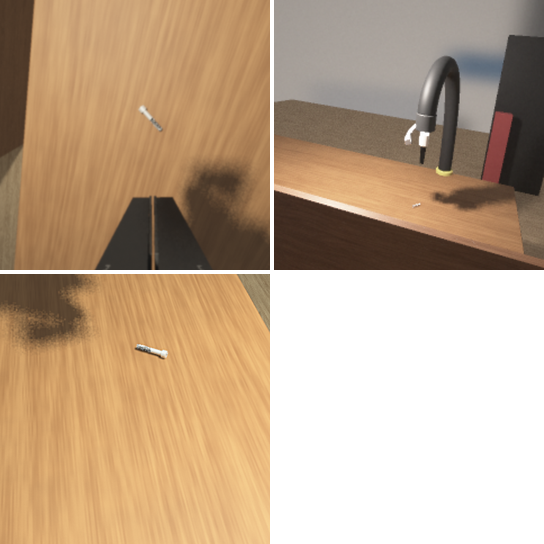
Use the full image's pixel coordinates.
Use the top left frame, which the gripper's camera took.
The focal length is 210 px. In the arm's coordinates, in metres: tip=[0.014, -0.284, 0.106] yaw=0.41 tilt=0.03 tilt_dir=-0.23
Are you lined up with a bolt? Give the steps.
Bolt: at (149, 117)
Spot straight below the gripper: (148, 118)
Error right in the picture ~ 0.002 m
Error up in the picture ~ 0.001 m
Picture right, in the arm's axes = (cos(yaw), sin(yaw)) = (cos(0.41), sin(0.41)) = (0.917, 0.399)
Picture up, in the arm's axes = (-sin(yaw), cos(yaw)) = (-0.399, 0.917)
Move = error right * picture right + error up * picture up = 0.002 * (0.917, 0.399) + 0.001 * (-0.399, 0.917) = (0.001, 0.002) m
Goal = tip + move = (0.014, -0.284) + (0.001, 0.002) = (0.015, -0.282) m
Length of the move = sqrt(0.001**2 + 0.002**2) = 0.002 m
Lined up (within 0.02 m)? 0.002 < 0.02, so yes
